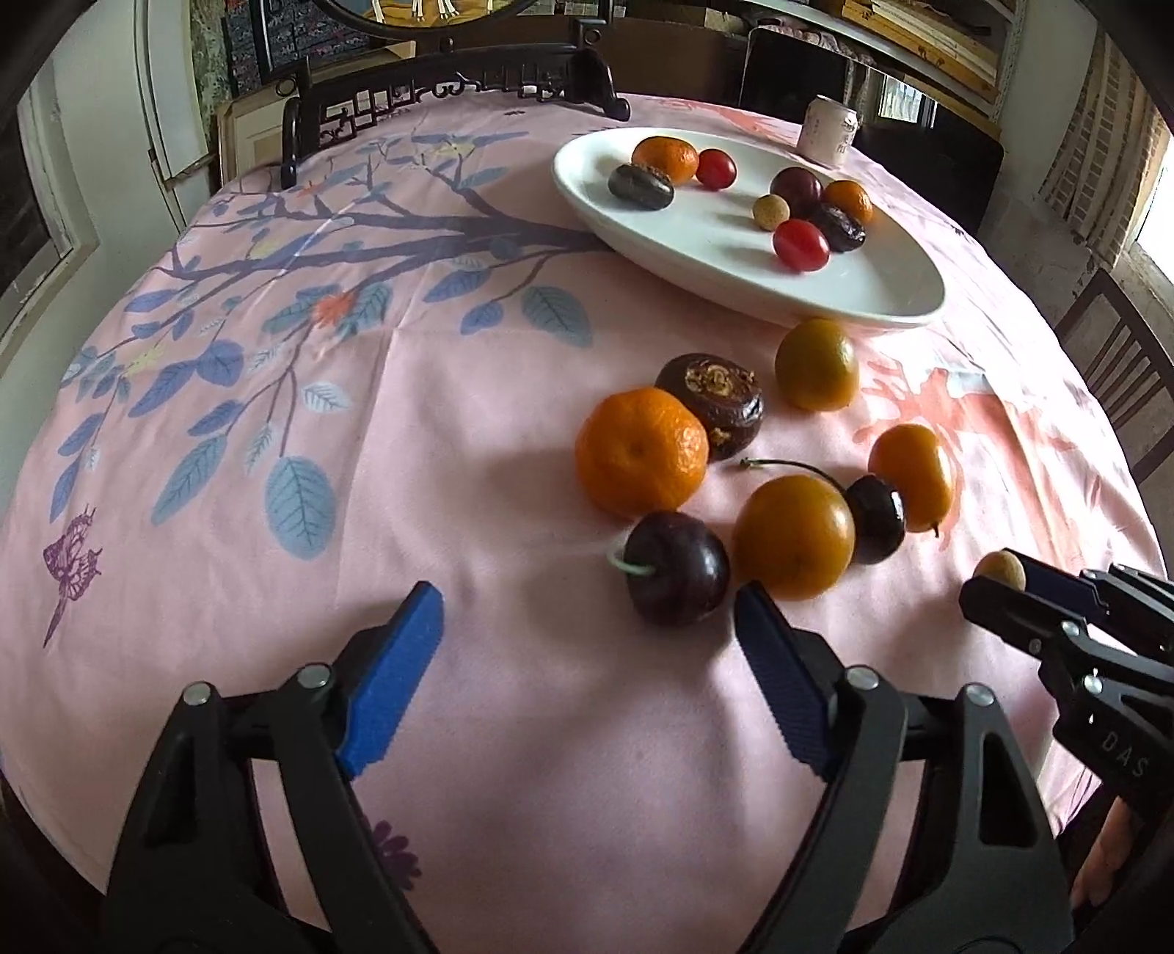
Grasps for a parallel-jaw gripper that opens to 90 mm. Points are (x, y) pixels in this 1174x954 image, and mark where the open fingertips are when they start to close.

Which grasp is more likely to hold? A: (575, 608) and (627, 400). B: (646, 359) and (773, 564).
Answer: A

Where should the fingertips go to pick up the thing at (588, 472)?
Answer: [[579, 412], [712, 659]]

